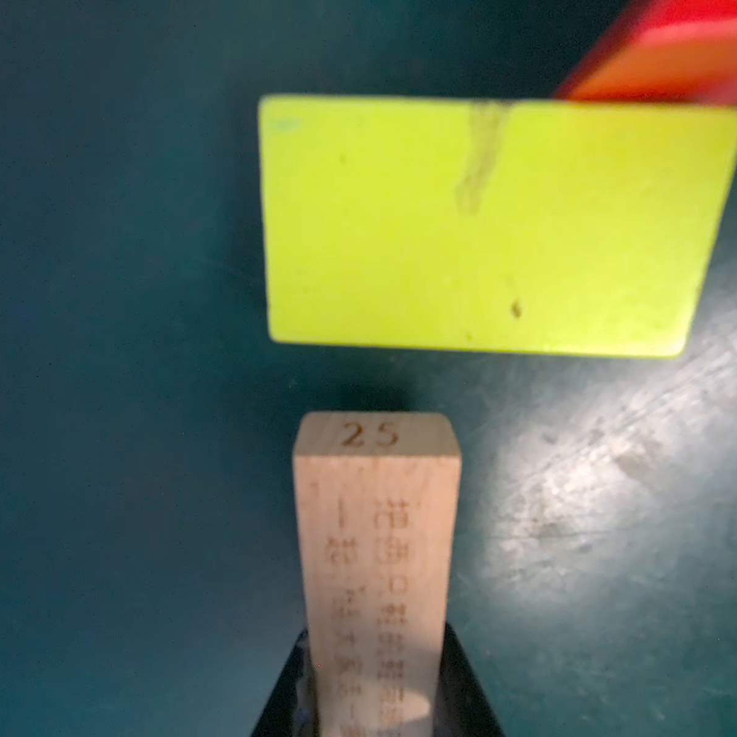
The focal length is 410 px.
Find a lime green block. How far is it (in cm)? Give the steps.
Position in the image: (468, 226)
Opposite edges: (263, 218), (715, 233)
Size in pixels = √((715 − 263)² + (233 − 218)²) = 452 px
Physical size ≈ 5.9 cm
Depth = focal length × physical size / size in pixels = 410 × 5.9 / 452 = 5.4 cm
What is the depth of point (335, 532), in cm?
6.6
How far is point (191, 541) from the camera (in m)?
0.090
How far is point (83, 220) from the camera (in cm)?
7.1
